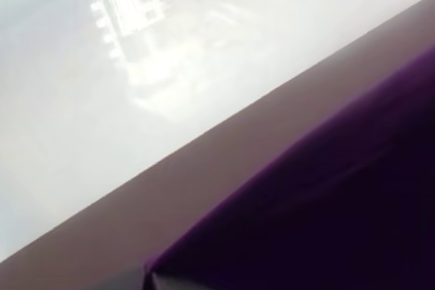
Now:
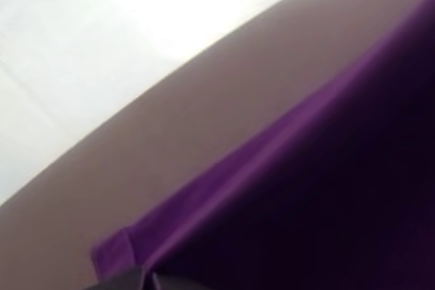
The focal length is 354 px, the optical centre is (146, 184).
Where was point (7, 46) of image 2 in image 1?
[28, 105]
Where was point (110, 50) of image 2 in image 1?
[104, 116]
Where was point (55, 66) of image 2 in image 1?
[62, 124]
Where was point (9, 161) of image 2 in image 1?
[15, 195]
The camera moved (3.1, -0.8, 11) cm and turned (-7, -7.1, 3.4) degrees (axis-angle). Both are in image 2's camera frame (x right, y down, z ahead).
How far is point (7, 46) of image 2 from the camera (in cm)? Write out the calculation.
Match in image 1: (28, 105)
Lens distortion: too large to triangulate
Estimated depth ≈ 30.3 cm
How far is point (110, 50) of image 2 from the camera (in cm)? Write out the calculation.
Match in image 1: (104, 116)
Lens distortion: too large to triangulate
Estimated depth ≈ 34.6 cm
